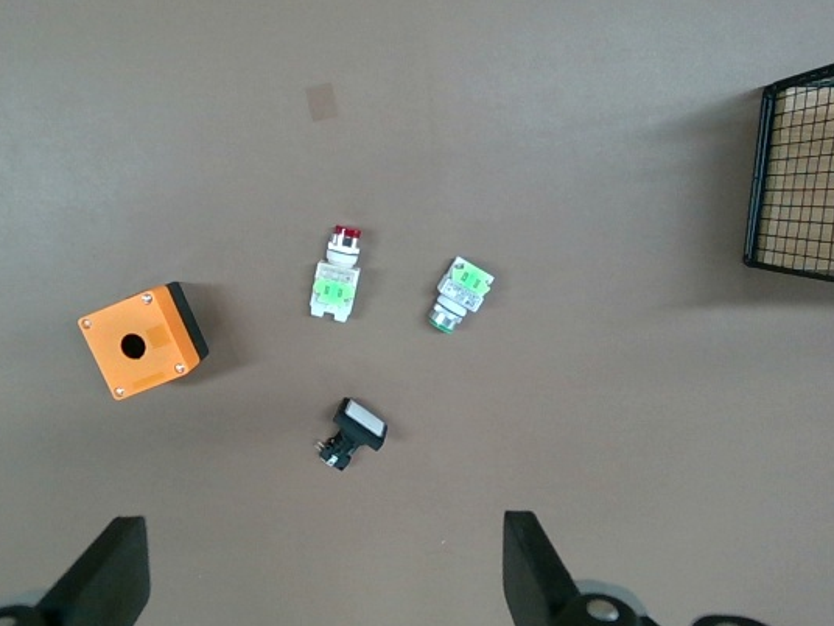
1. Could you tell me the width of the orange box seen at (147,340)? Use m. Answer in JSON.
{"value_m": 0.089}
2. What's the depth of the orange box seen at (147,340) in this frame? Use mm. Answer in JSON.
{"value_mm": 502}
